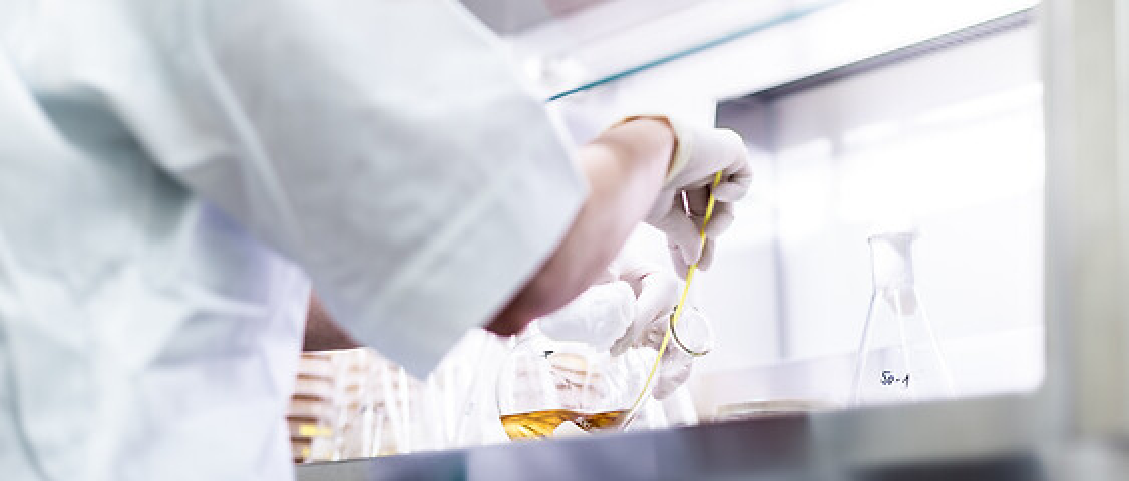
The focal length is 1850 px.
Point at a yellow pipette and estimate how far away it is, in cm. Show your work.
Position in the image: (678, 305)
Edges: (624, 423), (720, 173)
Size in the image = √((720 − 624)² + (423 − 173)²) = 268 px
Actual size ≈ 21.2 cm
Depth = focal length × actual size / size in the image = 1850 × 21.2 / 268 = 146.3 cm
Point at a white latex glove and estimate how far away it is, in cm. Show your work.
Position in the image: (696, 191)
Edges: (678, 273), (714, 129)
Size in the image = √((714 − 678)² + (273 − 129)²) = 148 px
Actual size ≈ 10.9 cm
Depth = focal length × actual size / size in the image = 1850 × 10.9 / 148 = 136.2 cm
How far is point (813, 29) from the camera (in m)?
1.578
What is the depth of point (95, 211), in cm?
111.5
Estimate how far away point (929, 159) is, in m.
1.554
